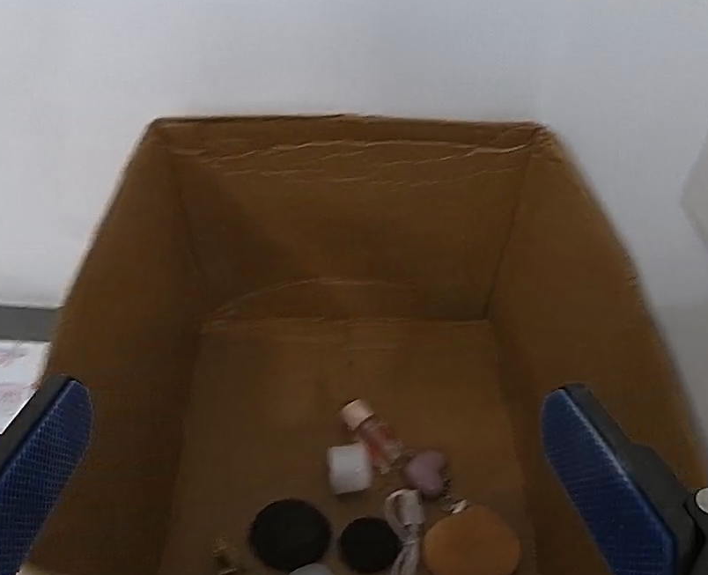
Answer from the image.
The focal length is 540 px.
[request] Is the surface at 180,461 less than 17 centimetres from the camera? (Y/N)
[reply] N.
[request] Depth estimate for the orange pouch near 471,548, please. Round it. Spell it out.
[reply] Thirty-seven centimetres.
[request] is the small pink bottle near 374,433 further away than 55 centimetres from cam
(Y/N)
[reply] N.
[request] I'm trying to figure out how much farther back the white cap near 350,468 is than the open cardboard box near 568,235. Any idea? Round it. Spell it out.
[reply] Seven centimetres.
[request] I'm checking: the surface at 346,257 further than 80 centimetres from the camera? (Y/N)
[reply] N.
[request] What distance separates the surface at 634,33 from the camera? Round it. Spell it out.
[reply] Twenty-three centimetres.
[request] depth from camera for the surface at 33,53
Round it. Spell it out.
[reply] Thirty-one centimetres.
